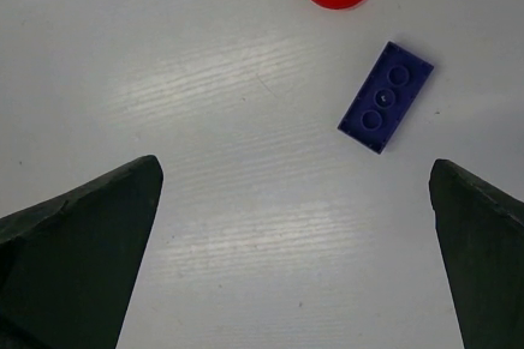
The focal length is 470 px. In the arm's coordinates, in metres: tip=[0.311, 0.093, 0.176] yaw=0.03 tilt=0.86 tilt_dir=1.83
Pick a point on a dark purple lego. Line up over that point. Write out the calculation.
Dark purple lego: pixel (398, 77)
Spot straight below the gripper: (367, 128)
Gap right in the picture: about 0.019 m
Gap up in the picture: about 0.032 m
Picture right, in the arm's axes = (cos(yaw), sin(yaw)) = (cos(0.03), sin(0.03)) = (1.000, 0.030)
Picture up, in the arm's axes = (-sin(yaw), cos(yaw)) = (-0.030, 1.000)
Move = gap right * picture right + gap up * picture up = 0.019 * (1.000, 0.030) + 0.032 * (-0.030, 1.000) = (0.018, 0.033) m
Target = tip + move = (0.311, 0.093) + (0.018, 0.033) = (0.329, 0.126) m
Length of the move = sqrt(0.018^2 + 0.033^2) = 0.038 m
Already lined up (within 0.02 m)? 0.038 >= 0.02, so no
